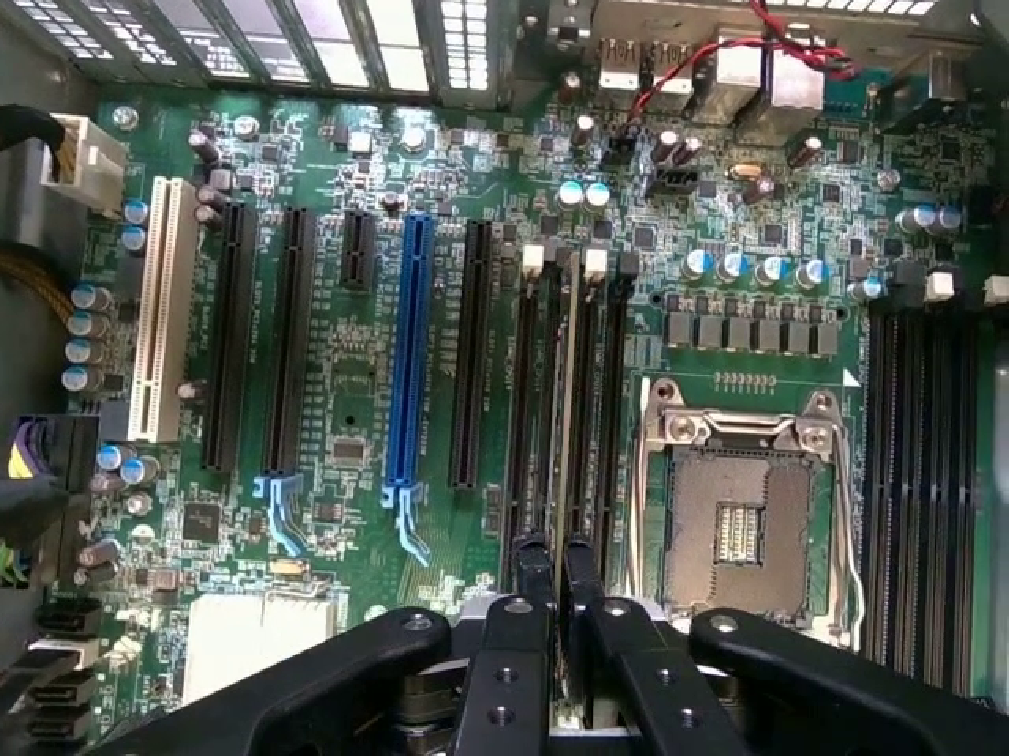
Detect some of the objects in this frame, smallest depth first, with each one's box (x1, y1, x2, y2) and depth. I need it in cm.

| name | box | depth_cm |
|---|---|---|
| white power connector | [41, 113, 128, 217] | 19.7 |
| white power connector | [984, 276, 1009, 307] | 20.1 |
| green computer motherboard | [85, 82, 993, 731] | 21.6 |

